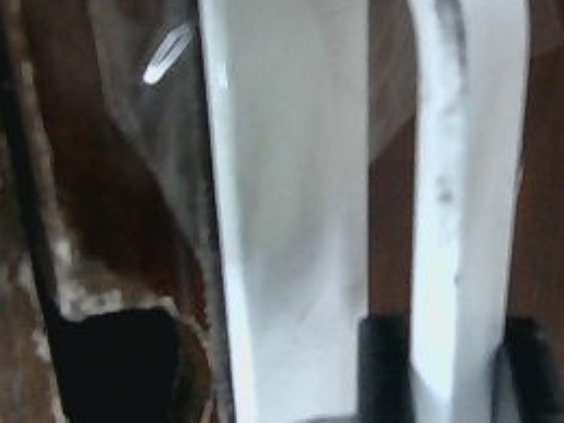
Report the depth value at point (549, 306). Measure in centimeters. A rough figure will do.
About 23 cm

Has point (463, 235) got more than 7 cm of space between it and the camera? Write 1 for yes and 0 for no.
1

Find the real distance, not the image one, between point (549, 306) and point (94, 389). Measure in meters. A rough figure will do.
About 0.12 m

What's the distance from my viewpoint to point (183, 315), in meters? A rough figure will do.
About 0.15 m

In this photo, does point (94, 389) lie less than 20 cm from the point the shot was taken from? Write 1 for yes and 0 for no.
1

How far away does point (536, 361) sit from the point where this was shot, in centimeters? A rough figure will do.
About 14 cm

